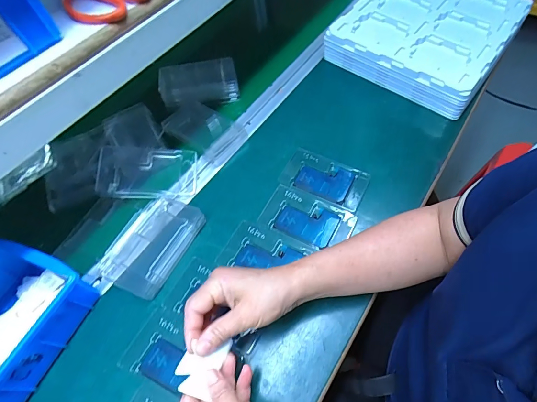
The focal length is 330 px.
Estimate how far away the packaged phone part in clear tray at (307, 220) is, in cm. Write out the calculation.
Edge pixels: (268, 200), (350, 237)
Real size: about 12.8 cm
Size in pixels = sqrt((350 - 268)^2 + (237 - 200)^2) = 90 px
Distance from the camera = focal length * real size / size in pixels = 330 * 12.8 / 90 = 46.9 cm
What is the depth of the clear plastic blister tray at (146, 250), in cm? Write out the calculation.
Edge pixels: (183, 204), (122, 290)
Real size: about 13.9 cm
Size in pixels = sqrt((183 - 122)^2 + (290 - 204)^2) = 105 px
Distance from the camera = focal length * real size / size in pixels = 330 * 13.9 / 105 = 43.7 cm
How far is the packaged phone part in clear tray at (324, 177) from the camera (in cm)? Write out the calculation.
Edge pixels: (287, 163), (363, 195)
Real size: about 12.6 cm
Size in pixels = sqrt((363 - 287)^2 + (195 - 163)^2) = 82 px
Distance from the camera = focal length * real size / size in pixels = 330 * 12.6 / 82 = 50.7 cm
